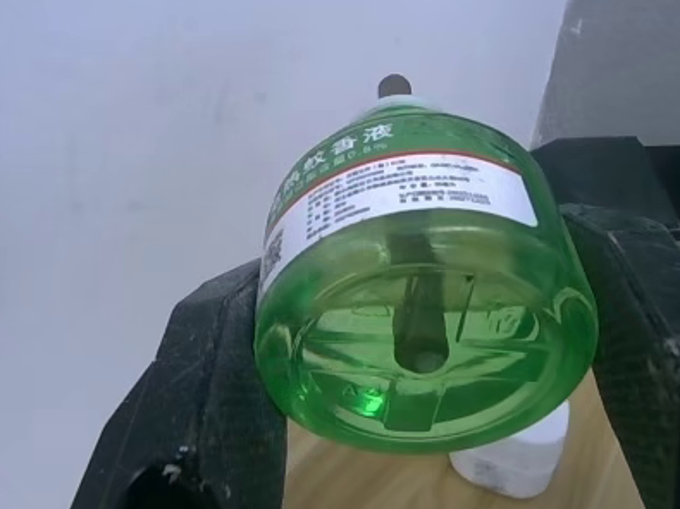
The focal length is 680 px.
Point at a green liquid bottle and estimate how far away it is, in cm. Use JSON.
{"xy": [426, 312], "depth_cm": 8.2}
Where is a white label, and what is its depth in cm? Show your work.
Position in the image: (410, 181)
Edge pixels: (265, 239), (519, 177)
Span in the image = sqrt((519 - 265)^2 + (239 - 177)^2) = 261 px
Actual span ≈ 3.4 cm
Distance = focal length * actual span / span in the image = 680 * 3.4 / 261 = 8.9 cm
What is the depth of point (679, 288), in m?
0.07
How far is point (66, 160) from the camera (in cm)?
30.7
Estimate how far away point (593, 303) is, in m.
0.08
